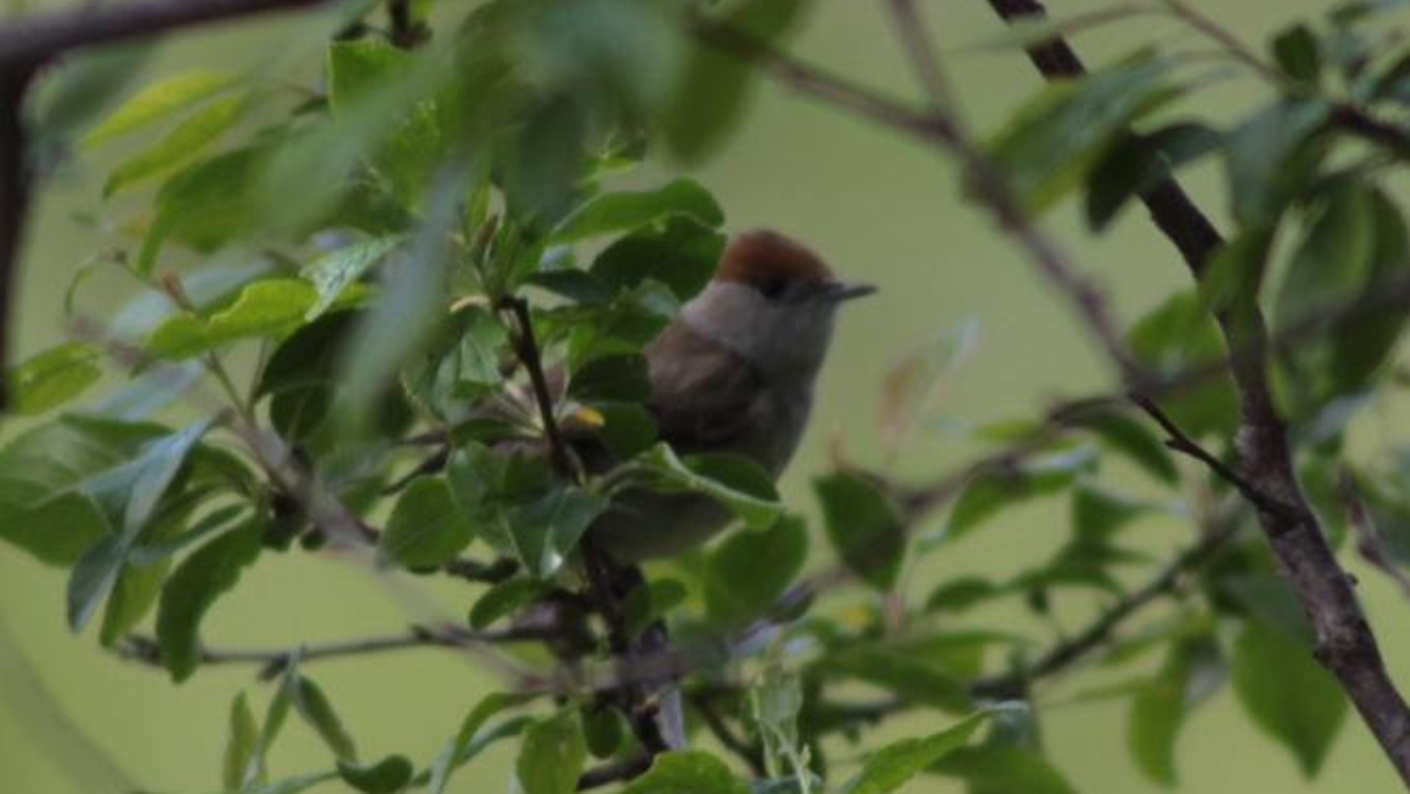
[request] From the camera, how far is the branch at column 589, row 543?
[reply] Depth: 55.5 cm.
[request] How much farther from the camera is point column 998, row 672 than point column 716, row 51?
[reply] 28.2 cm behind.
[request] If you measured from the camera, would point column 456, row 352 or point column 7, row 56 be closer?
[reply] Point column 7, row 56 is nearer the lens.
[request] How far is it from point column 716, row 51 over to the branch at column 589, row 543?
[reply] About 17.6 cm.
